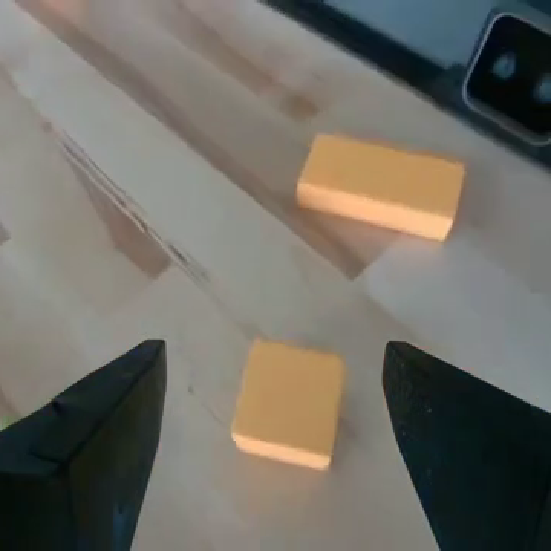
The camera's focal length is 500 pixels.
In the gripper's forward direction, the gap from the tips to the small orange cube measures 0.028 meters.
In the plane normal to the approach direction, the tool must move to align with the small orange cube by 0.004 meters right and 0.028 meters down.
